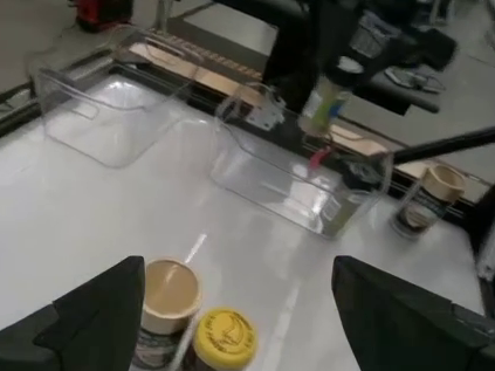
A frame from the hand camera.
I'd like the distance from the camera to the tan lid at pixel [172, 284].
30.6 centimeters
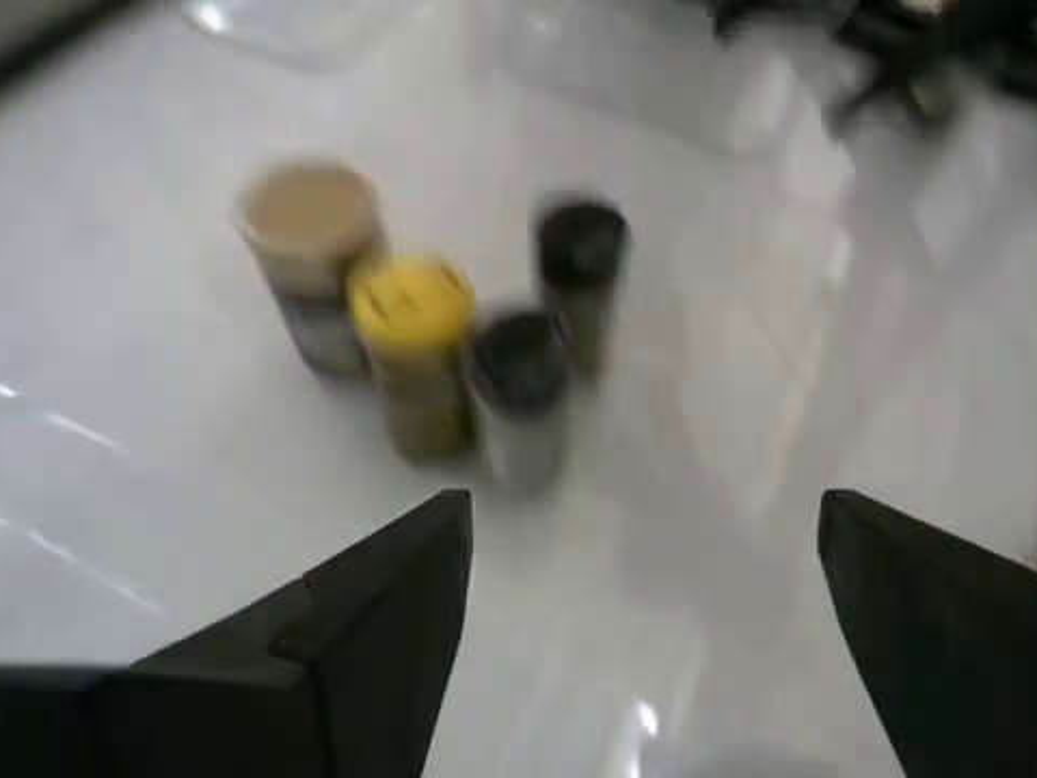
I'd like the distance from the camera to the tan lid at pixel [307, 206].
30.3 centimeters
